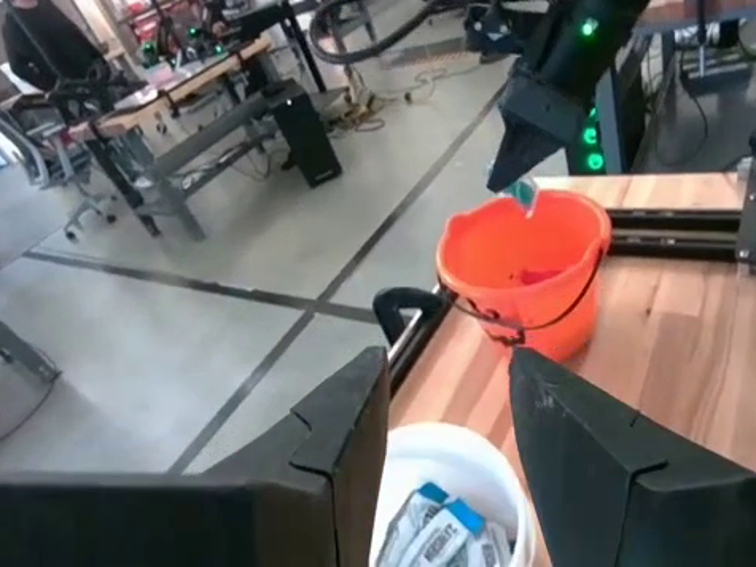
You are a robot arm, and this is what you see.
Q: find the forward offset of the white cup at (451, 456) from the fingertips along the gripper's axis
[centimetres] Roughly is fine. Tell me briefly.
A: About 23 cm, forward only.
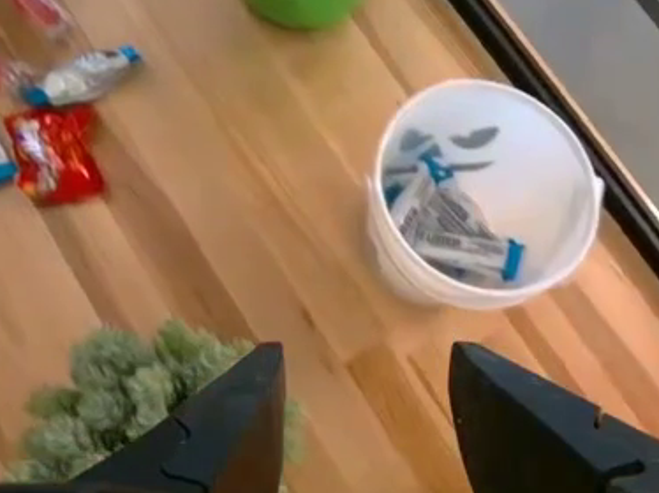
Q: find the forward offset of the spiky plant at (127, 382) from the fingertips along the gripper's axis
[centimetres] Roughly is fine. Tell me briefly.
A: About 14 cm, forward only.
